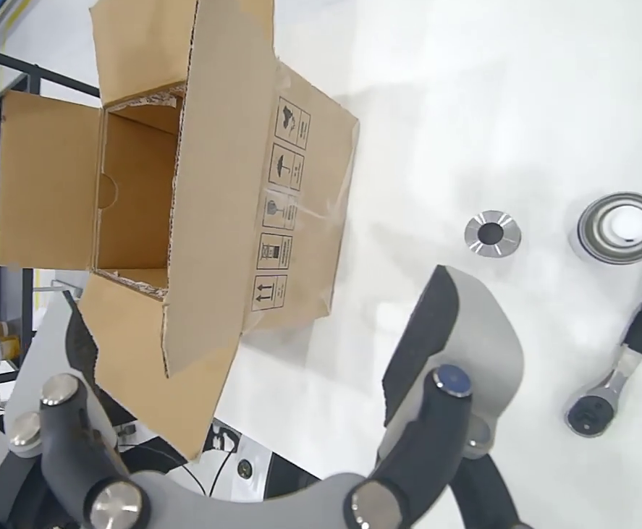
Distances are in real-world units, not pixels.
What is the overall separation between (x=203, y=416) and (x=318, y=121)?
29.0cm

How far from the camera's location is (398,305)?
400 millimetres

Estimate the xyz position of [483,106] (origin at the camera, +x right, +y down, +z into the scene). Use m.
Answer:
(0.152, -0.147, 0.352)

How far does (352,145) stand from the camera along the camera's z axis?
1.345 feet

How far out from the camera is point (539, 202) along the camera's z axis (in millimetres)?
332

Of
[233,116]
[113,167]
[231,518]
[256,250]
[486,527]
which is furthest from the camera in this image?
[113,167]

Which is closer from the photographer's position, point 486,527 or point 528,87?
point 486,527

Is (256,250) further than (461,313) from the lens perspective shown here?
Yes

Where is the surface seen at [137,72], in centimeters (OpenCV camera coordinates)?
(-21.8, -22.4, 37.6)

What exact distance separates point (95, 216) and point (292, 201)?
30.4cm

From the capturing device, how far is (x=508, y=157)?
34.3cm

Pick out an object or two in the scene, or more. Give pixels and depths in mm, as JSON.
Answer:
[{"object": "upright metal can", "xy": [620, 226], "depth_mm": 214}, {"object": "short metal socket", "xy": [490, 234], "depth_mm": 305}]

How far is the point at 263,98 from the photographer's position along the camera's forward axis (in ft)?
0.844

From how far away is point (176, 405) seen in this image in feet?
1.008

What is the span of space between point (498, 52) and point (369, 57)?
134 millimetres

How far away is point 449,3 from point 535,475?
455 millimetres

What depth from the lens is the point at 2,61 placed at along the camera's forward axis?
64.9 centimetres

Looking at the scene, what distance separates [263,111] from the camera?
10.29 inches
